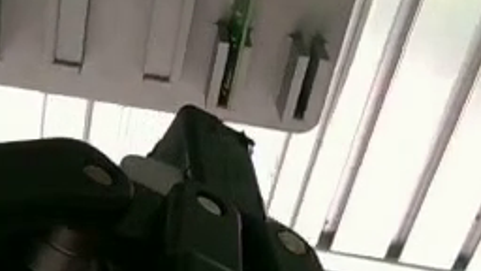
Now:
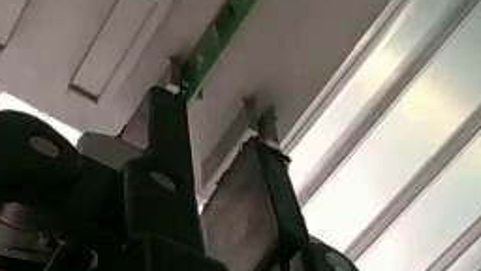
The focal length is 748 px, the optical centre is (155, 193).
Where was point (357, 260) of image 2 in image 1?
[450, 140]
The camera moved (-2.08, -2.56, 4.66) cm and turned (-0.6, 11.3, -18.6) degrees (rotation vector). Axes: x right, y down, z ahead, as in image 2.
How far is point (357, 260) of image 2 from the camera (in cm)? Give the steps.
In image 1: (450, 140)
Lens distortion: small
With the camera's turn undone = (450, 140) rotated by (0.6, -11.3, 18.6) degrees = (295, 204)
Shift in x = 295 − 357 = -62 px
Pixels from centre = 295 − 155 = 140 px
Depth = (focal length × move right − pixels from centre × move ahead) / shift = (748 × (-2.08) − 140 × 4.66) / (-62) = (-1555.84 − 652.4) / (-62) = -2208.24 / (-62) = 35.6 cm
